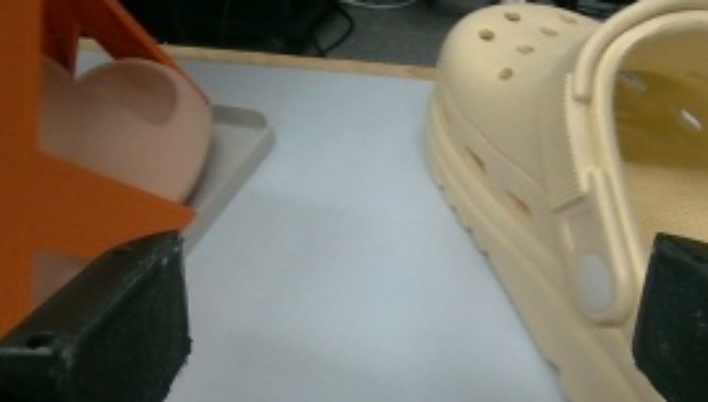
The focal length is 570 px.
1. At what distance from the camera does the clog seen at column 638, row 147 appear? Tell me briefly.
It's about 245 millimeters away.
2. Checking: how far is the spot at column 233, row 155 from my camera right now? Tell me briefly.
Approximately 309 millimeters.
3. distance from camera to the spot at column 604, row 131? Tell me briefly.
I'd estimate 154 millimeters.
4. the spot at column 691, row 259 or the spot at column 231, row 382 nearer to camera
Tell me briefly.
The spot at column 691, row 259 is closer.
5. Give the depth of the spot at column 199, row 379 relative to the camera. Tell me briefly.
Depth: 208 millimeters.
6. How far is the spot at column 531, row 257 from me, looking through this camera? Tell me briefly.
Approximately 194 millimeters.
